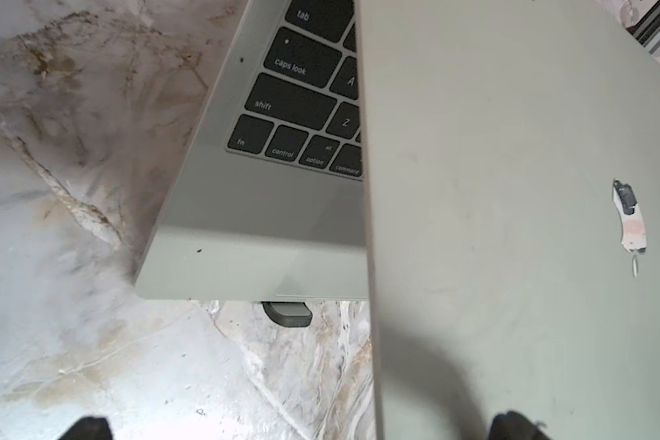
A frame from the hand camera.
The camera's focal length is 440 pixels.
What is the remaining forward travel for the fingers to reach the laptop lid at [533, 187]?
6.1 centimeters or so.
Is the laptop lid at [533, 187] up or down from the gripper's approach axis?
The gripper should go up.
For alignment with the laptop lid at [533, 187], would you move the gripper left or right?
Hmm, right.
